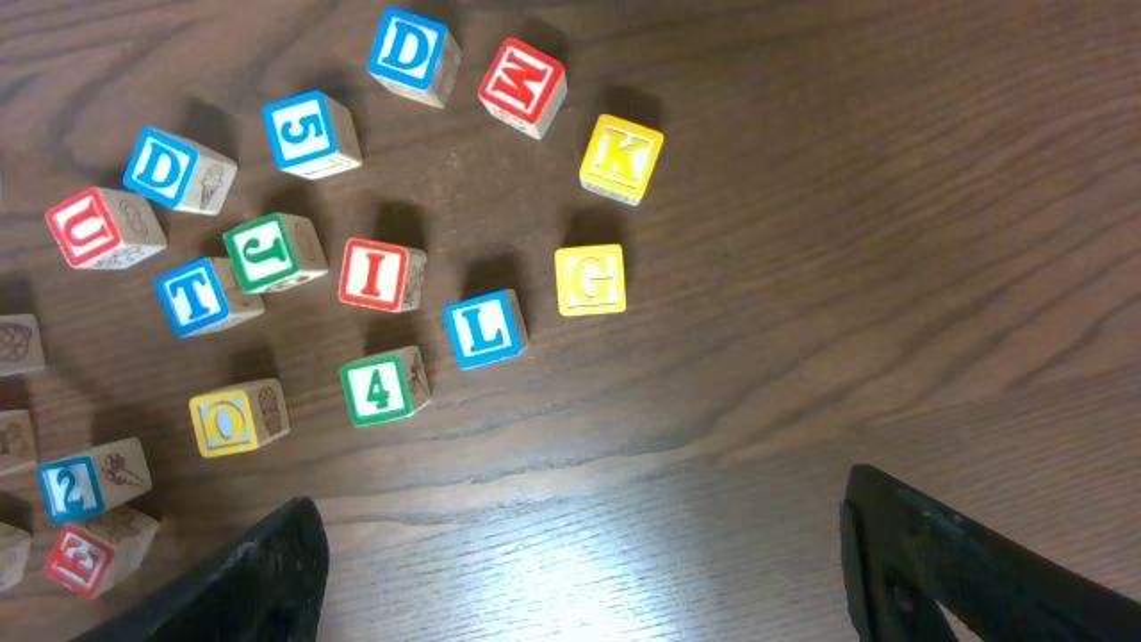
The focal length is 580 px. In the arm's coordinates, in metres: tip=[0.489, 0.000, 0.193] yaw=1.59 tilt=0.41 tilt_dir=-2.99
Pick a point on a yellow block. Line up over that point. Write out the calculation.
Yellow block: pixel (589, 266)
Going straight down, the gripper lands at: (588, 378)
Offset right in the picture ≈ 0.000 m
Offset up in the picture ≈ 0.055 m
Picture right, in the arm's axes = (cos(yaw), sin(yaw)) = (cos(1.59), sin(1.59)) = (-0.019, 1.000)
Picture up, in the arm's axes = (-sin(yaw), cos(yaw)) = (-1.000, -0.019)
Move = offset right * picture right + offset up * picture up = 0.000 * (-0.019, 1.000) + 0.055 * (-1.000, -0.019) = (-0.055, -0.001) m
Goal = tip + move = (0.489, 0.000) + (-0.055, -0.001) = (0.434, -0.001) m
Distance to move = sqrt((-0.055)^2 + (-0.001)^2) = 0.055 m
Lined up before moving (within 0.02 m)? 0.055 >= 0.02, so no
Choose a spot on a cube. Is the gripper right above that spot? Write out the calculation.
Cube: pixel (180, 172)
Going straight down, the gripper lands at: (588, 378)
Offset right in the picture ≈ -0.191 m
Offset up in the picture ≈ 0.099 m
Picture right, in the arm's axes = (cos(yaw), sin(yaw)) = (cos(1.59), sin(1.59)) = (-0.019, 1.000)
Picture up, in the arm's axes = (-sin(yaw), cos(yaw)) = (-1.000, -0.019)
Move = offset right * picture right + offset up * picture up = -0.191 * (-0.019, 1.000) + 0.099 * (-1.000, -0.019) = (-0.095, -0.193) m
Goal = tip + move = (0.489, 0.000) + (-0.095, -0.193) = (0.394, -0.193) m
Distance to move = sqrt((-0.095)^2 + (-0.193)^2) = 0.215 m
Lined up (within 0.02 m)? 0.215 >= 0.02, so no
